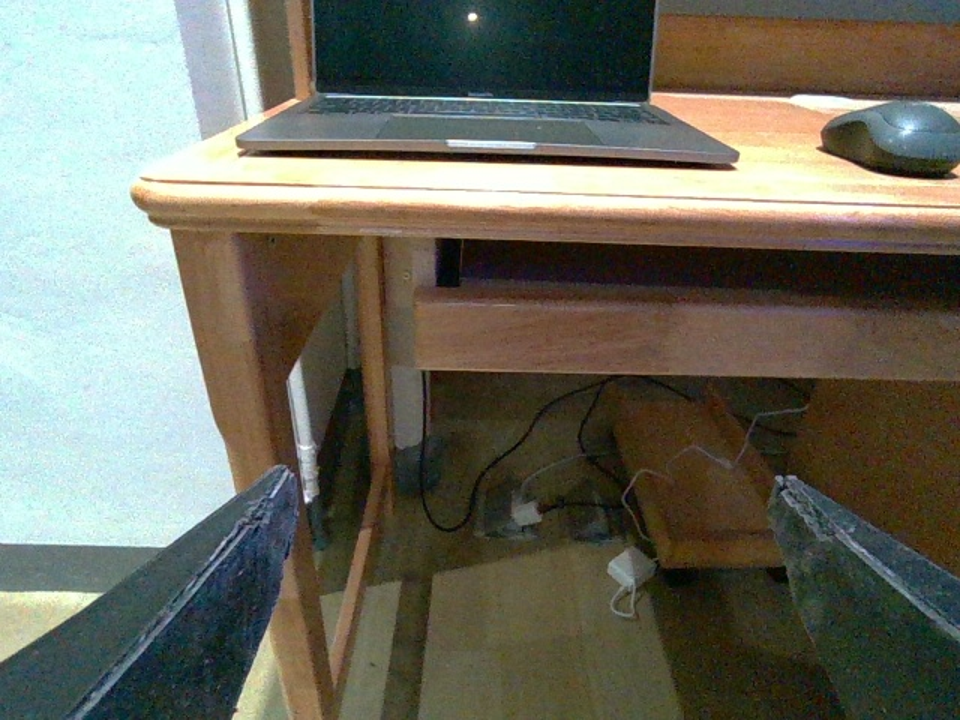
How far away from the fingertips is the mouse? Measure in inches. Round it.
15 inches.
